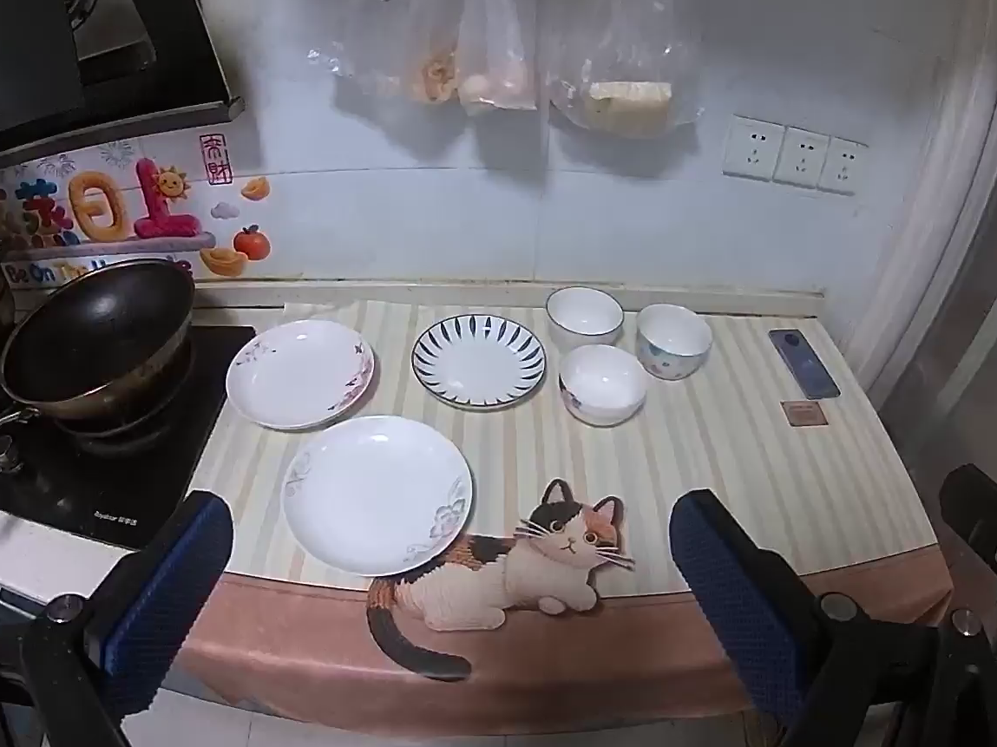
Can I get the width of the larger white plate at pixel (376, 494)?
8.0 in
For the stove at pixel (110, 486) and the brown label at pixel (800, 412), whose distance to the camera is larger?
the brown label
